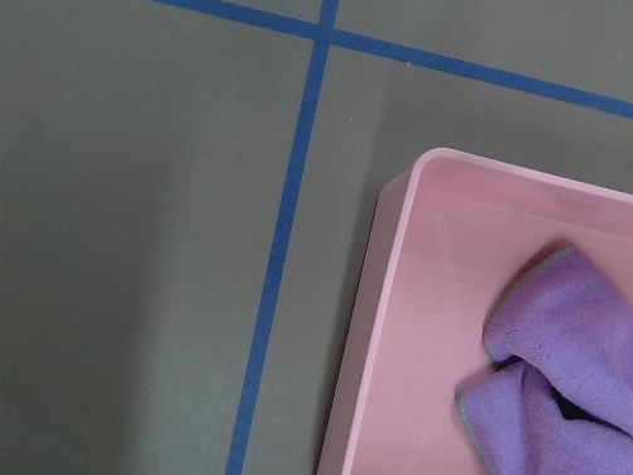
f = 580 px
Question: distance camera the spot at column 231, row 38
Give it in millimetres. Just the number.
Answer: 357

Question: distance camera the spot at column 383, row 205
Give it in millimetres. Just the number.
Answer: 337

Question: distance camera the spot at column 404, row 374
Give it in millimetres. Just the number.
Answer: 377

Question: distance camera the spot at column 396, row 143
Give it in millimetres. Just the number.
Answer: 372

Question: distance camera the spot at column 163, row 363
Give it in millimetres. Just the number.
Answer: 361

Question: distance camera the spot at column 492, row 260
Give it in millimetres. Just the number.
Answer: 383

